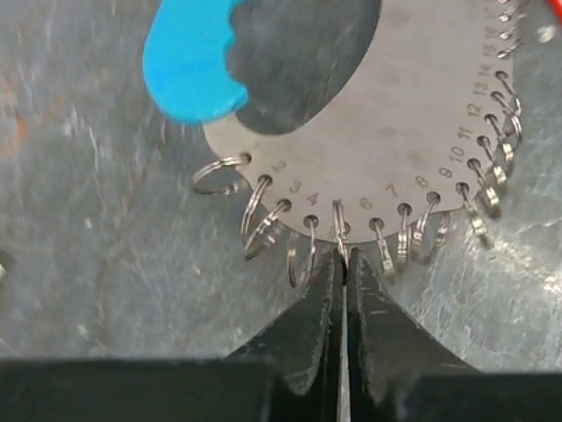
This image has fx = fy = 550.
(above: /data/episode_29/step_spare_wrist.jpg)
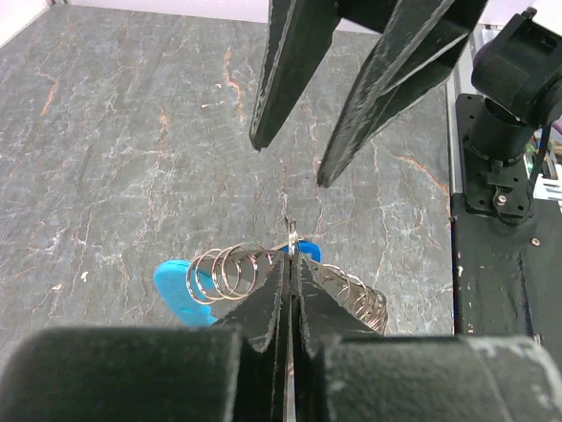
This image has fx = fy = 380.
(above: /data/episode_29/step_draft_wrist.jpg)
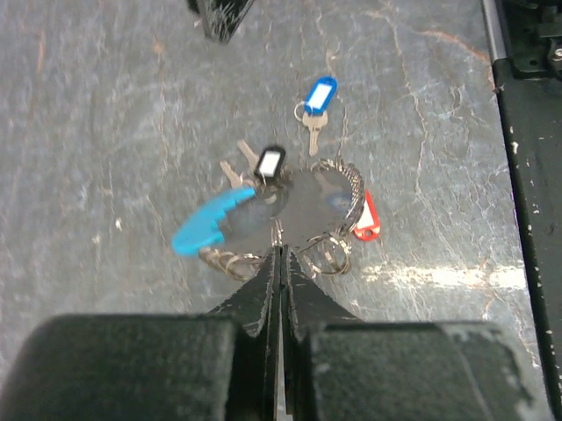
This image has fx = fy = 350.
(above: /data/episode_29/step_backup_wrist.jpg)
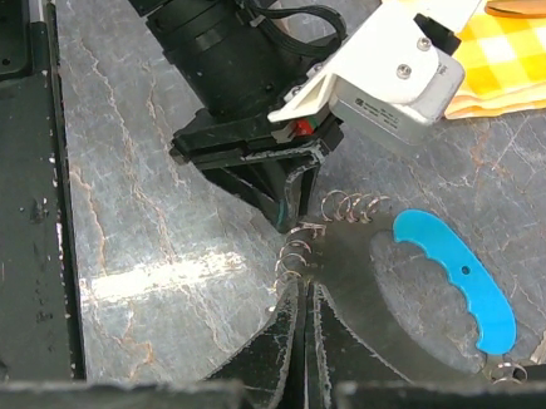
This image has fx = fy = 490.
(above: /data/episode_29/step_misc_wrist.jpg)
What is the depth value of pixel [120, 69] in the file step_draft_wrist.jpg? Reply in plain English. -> The depth at pixel [120, 69] in the file step_draft_wrist.jpg is 0.57 m.
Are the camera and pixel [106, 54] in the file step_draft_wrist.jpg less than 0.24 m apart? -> no
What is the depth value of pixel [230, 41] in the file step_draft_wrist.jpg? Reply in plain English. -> The distance from the camera to pixel [230, 41] in the file step_draft_wrist.jpg is 0.61 m.
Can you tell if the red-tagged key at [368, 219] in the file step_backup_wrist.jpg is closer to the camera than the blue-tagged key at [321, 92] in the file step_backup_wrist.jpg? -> yes
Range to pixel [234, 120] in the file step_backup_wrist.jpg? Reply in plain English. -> The camera's distance to pixel [234, 120] in the file step_backup_wrist.jpg comes out to 0.35 m.
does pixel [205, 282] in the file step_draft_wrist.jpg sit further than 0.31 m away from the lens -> no
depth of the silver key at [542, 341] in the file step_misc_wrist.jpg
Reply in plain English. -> The depth of the silver key at [542, 341] in the file step_misc_wrist.jpg is 0.31 m.
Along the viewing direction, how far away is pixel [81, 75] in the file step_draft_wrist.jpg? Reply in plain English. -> The distance from the camera to pixel [81, 75] in the file step_draft_wrist.jpg is 0.57 m.
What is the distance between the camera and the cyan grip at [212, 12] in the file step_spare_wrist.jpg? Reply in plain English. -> The depth at the cyan grip at [212, 12] in the file step_spare_wrist.jpg is 0.19 m.
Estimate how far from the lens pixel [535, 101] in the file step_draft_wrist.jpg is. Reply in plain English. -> Seen from the camera, pixel [535, 101] in the file step_draft_wrist.jpg lies at a depth of 0.33 m.
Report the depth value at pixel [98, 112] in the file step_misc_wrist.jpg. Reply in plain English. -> The image puts pixel [98, 112] in the file step_misc_wrist.jpg at a depth of 0.38 m.
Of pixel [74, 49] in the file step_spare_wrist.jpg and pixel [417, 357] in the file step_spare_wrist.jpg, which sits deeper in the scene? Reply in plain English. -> Given pixel [74, 49] in the file step_spare_wrist.jpg and pixel [417, 357] in the file step_spare_wrist.jpg, the farther one from the lens is pixel [74, 49] in the file step_spare_wrist.jpg.
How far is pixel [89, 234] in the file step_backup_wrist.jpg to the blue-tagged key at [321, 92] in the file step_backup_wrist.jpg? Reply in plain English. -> The straight-line distance between pixel [89, 234] in the file step_backup_wrist.jpg and the blue-tagged key at [321, 92] in the file step_backup_wrist.jpg is 0.27 m.
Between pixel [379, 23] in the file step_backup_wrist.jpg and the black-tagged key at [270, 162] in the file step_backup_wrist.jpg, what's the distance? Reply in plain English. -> Pixel [379, 23] in the file step_backup_wrist.jpg and the black-tagged key at [270, 162] in the file step_backup_wrist.jpg are 0.21 m apart.
